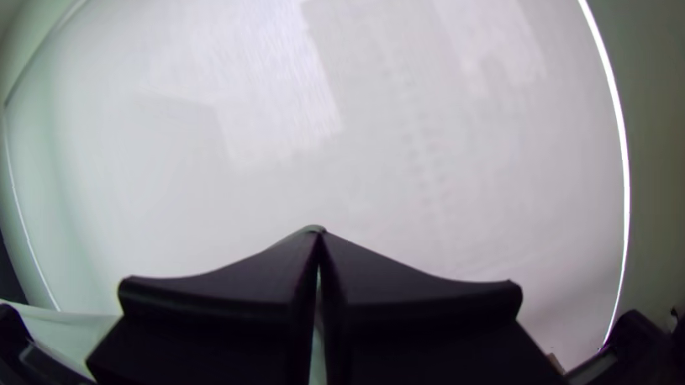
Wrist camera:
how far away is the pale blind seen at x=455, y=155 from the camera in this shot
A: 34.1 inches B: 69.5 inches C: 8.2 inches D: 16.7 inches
D: 16.7 inches
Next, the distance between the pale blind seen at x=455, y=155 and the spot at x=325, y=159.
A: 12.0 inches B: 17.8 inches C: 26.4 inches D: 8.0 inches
D: 8.0 inches
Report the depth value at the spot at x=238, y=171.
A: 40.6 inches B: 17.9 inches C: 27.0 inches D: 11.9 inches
B: 17.9 inches
